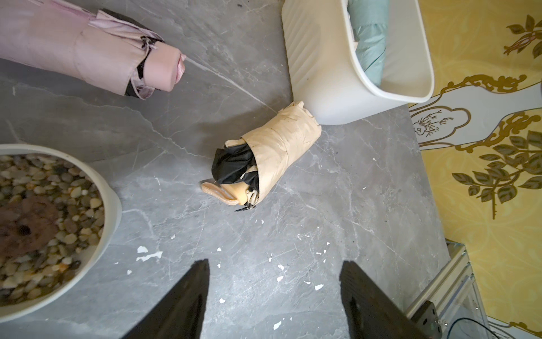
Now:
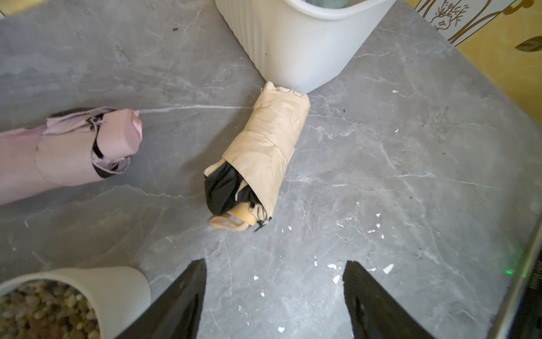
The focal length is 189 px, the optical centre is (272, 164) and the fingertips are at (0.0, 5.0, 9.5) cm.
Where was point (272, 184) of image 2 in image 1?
[272, 180]
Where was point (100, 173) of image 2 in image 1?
[127, 90]
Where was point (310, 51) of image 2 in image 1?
[344, 101]
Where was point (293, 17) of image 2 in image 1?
[348, 73]
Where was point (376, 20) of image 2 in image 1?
[391, 107]
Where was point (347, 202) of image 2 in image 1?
[311, 223]
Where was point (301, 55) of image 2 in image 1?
[336, 99]
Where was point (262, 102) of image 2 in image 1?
[289, 113]
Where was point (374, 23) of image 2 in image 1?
[387, 108]
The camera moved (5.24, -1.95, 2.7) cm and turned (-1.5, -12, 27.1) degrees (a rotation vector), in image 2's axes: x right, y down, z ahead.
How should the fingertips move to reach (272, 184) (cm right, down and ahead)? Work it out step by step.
Match in image 1: (272, 180)
Lens distortion: small
Without the rotation = (272, 180) rotated by (1.5, 12, -27.1) degrees = (317, 164)
Disparity in x = 317 − 272 = 45 px
Pixels from centre = 317 − 272 = 45 px
Depth = (focal length × move right − pixels from centre × move ahead) ÷ disparity = (189 × 5.24 − 45 × 2.7) ÷ 45 = (990.36 − 121.5) ÷ 45 = 868.86 ÷ 45 = 19.3 cm
Right of the camera = (x − centre x) × depth ÷ focal length = (272 − 272) × 19.3 ÷ 189 = 0.0 cm
Down from the camera = (y − centre y) × depth ÷ focal length = (184 − 164) × 19.3 ÷ 189 = 2.0 cm
From the fingertips = (right, down, depth) − fingertips = (0.0, 2.0, 19.3) − (0.0, 5.0, 9.5) = (0.0, -3.0, 9.8) cm
Between the fingers? no
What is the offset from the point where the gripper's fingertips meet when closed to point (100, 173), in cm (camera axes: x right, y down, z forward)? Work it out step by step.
Match in image 1: (127, 90)
Lens distortion: small
Without the rotation = (127, 90) rotated by (1.5, 12, -27.1) degrees = (165, 151)
Disparity in x = 165 − 100 = 65 px
Pixels from centre = 165 − 272 = -107 px
Depth = (focal length × move right − pixels from centre × move ahead) ÷ disparity = (189 × 5.24 − (-107) × 2.7) ÷ 65 = (990.36 − (-288.9)) ÷ 65 = 1279.26 ÷ 65 = 19.7 cm
Right of the camera = (x − centre x) × depth ÷ focal length = (100 − 272) × 19.7 ÷ 189 = -17.9 cm
Down from the camera = (y − centre y) × depth ÷ focal length = (173 − 164) × 19.7 ÷ 189 = 0.9 cm
From the fingertips = (right, down, depth) − fingertips = (-17.9, 0.9, 19.7) − (0.0, 5.0, 9.5) = (-17.9, -4.1, 10.2) cm
Between the fingers? no
